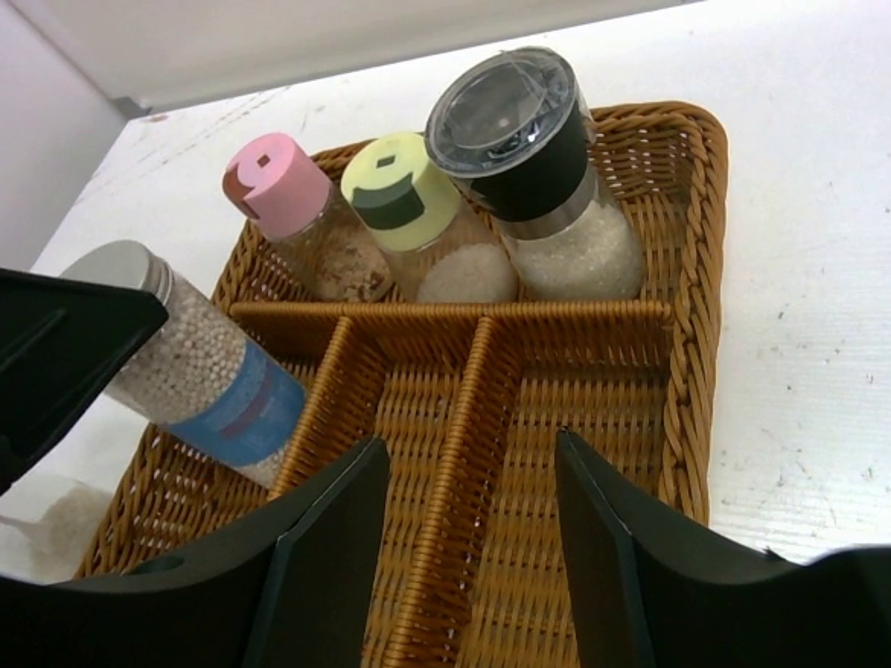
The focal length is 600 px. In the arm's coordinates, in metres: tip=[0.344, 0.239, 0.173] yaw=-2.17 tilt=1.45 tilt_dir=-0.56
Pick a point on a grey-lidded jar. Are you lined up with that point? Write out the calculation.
Grey-lidded jar: pixel (201, 379)
Where the gripper would land, going straight down: (602, 582)
Offset right in the image ≈ -0.139 m
Offset up in the image ≈ 0.072 m
Image right, in the arm's axes = (cos(yaw), sin(yaw)) = (cos(-2.17), sin(-2.17)) = (-0.564, -0.826)
Image up, in the arm's axes = (-sin(yaw), cos(yaw)) = (0.826, -0.564)
Move = offset right × image right + offset up × image up = -0.139 × (-0.564, -0.826) + 0.072 × (0.826, -0.564) = (0.138, 0.074) m
Target = tip + move = (0.344, 0.239) + (0.138, 0.074) = (0.482, 0.313) m
Length of the move = √(0.138² + 0.074²) = 0.157 m
Lined up (within 0.02 m)? 0.157 ≥ 0.02, so no
